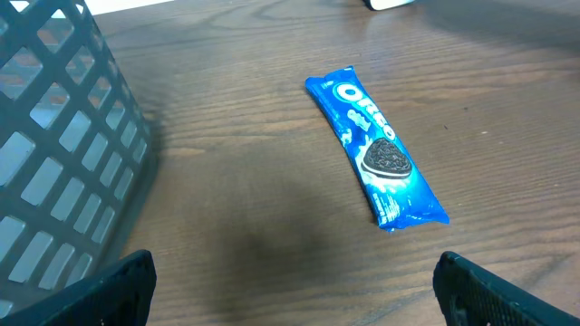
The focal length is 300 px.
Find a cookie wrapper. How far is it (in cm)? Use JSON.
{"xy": [405, 205], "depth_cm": 24.2}
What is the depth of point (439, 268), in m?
0.093
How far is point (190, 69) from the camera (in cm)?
39.6
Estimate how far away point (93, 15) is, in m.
0.496
